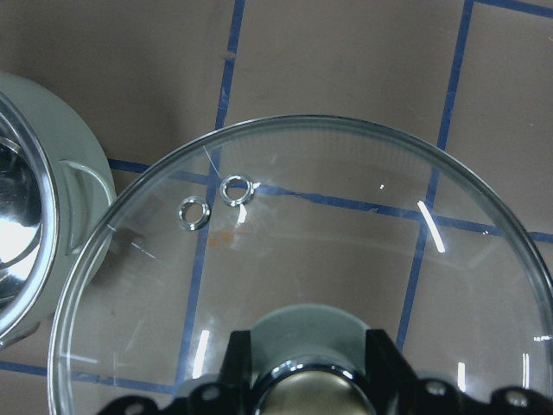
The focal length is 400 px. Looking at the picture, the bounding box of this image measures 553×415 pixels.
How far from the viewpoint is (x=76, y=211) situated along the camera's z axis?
1.014 feet

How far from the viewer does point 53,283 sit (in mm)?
308

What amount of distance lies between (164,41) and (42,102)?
137 millimetres

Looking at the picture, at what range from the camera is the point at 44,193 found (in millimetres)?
290

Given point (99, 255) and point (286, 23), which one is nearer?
point (99, 255)

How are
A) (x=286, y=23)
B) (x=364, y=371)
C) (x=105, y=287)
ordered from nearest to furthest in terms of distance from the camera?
(x=364, y=371) → (x=105, y=287) → (x=286, y=23)

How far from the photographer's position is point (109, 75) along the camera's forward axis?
0.407 meters

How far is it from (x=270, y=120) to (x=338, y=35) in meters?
0.254

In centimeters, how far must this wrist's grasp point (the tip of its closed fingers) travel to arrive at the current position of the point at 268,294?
27.5

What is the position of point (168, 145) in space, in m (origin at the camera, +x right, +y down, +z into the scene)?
(-0.118, -0.062, 0.417)

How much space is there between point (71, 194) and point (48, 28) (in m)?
0.210

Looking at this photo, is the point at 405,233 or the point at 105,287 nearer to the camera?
the point at 105,287

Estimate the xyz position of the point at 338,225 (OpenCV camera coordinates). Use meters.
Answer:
(0.061, 0.022, 0.429)

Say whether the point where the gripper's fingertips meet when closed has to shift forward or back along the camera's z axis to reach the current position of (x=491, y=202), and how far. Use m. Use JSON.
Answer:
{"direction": "forward", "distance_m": 0.035}

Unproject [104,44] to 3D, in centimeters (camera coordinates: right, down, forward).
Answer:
(-18.0, -16.3, 40.4)

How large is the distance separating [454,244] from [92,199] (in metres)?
0.364

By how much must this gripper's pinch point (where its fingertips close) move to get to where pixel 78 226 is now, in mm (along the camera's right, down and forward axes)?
(-171, -43, 153)

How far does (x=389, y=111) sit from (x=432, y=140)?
0.184 ft

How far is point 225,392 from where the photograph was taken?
0.363ft

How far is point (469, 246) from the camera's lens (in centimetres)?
43.5

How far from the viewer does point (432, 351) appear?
0.442m

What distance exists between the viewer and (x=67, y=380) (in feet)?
0.630

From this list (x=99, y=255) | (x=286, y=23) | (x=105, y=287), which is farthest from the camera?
(x=286, y=23)

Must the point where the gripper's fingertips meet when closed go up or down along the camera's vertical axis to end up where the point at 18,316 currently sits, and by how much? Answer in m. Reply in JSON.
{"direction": "down", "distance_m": 0.024}

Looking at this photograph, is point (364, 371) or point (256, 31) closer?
point (364, 371)

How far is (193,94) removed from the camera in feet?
1.352

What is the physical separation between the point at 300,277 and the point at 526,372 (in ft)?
0.811
